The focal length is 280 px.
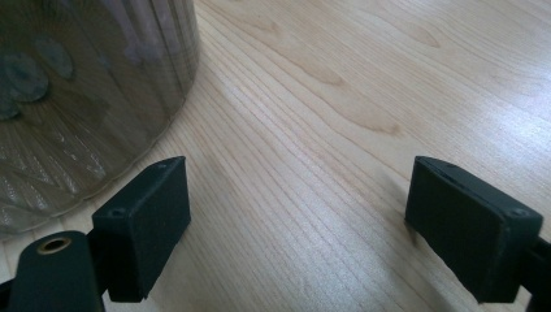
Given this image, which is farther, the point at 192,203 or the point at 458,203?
the point at 192,203

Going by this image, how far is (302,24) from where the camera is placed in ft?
0.50

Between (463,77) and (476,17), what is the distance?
49 millimetres

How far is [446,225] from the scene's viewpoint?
0.233ft

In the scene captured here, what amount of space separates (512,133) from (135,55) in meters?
0.15

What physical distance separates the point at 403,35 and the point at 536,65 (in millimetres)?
64

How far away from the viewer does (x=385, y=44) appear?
14.5cm

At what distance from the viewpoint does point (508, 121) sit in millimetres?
121

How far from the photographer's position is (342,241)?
0.10m

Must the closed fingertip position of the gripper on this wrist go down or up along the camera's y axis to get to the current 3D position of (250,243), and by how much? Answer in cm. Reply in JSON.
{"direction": "down", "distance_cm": 2.4}

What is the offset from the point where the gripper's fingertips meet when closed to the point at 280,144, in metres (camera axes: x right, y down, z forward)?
(-0.007, -0.011, 0.004)

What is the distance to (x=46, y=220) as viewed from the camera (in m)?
0.10

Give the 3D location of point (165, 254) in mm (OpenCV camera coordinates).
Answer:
(-29, 26, 75)

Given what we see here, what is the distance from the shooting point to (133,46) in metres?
0.09

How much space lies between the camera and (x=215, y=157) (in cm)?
11.4

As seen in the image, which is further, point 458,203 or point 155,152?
point 155,152

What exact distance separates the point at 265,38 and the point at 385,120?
2.92 inches

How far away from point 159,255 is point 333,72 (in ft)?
0.35

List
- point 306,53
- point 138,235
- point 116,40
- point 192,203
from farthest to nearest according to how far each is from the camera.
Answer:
point 306,53 > point 192,203 > point 116,40 > point 138,235

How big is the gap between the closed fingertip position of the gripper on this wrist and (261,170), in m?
0.01

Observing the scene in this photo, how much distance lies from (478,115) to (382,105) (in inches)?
1.65

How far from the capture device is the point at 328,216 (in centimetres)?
10.2

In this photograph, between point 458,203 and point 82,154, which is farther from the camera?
point 82,154

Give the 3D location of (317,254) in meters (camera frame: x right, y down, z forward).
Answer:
(0.015, 0.034, 0.096)

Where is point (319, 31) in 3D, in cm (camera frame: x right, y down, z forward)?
(2.3, -6.6, 14.9)

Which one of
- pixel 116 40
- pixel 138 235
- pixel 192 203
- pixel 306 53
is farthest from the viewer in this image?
pixel 306 53

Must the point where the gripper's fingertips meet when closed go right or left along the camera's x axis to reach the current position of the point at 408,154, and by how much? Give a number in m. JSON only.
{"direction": "right", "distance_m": 0.045}
